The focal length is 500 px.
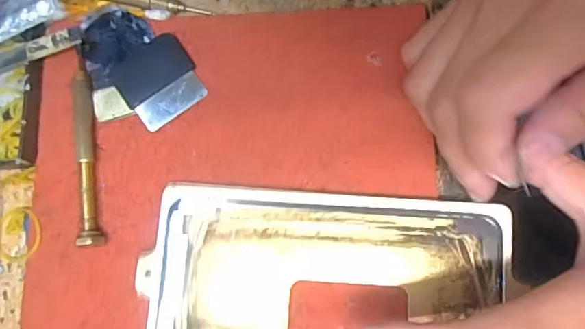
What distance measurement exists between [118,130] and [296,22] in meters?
0.107

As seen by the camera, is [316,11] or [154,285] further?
[316,11]

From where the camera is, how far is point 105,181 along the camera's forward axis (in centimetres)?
25.4

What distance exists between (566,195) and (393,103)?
0.280 feet

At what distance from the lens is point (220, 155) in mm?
250

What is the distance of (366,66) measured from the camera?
25.1 cm

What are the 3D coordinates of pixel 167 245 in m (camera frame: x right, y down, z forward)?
(-0.059, 0.038, 0.238)

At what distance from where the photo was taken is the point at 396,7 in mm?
255

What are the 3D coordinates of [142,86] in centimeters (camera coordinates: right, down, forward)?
(-7.7, -4.0, 25.7)

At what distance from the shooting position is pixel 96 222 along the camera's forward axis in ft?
0.805

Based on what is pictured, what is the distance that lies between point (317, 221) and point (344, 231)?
0.043 ft

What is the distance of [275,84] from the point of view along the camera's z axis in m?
0.254

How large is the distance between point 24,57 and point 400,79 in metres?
0.190

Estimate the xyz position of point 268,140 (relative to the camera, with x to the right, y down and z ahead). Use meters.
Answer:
(-0.012, -0.012, 0.249)

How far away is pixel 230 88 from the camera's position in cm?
25.5

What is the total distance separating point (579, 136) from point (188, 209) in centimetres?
16.8

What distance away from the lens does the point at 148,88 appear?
257 millimetres

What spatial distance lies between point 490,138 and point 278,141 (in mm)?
105

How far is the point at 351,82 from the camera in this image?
0.821ft

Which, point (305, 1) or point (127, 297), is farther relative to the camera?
point (305, 1)
